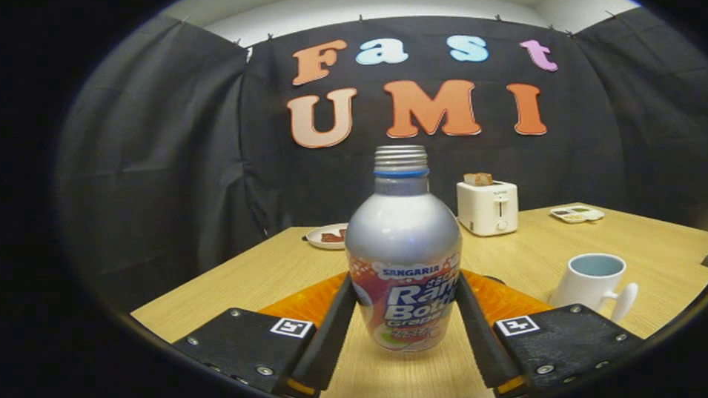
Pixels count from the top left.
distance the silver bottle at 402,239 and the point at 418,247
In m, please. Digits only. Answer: 0.008
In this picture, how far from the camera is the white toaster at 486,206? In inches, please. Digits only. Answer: 21.2
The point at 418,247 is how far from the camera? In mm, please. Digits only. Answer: 102
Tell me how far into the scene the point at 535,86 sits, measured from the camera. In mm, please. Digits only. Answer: 706
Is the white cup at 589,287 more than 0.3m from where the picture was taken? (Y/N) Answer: N
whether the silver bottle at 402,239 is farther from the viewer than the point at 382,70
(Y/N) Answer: N
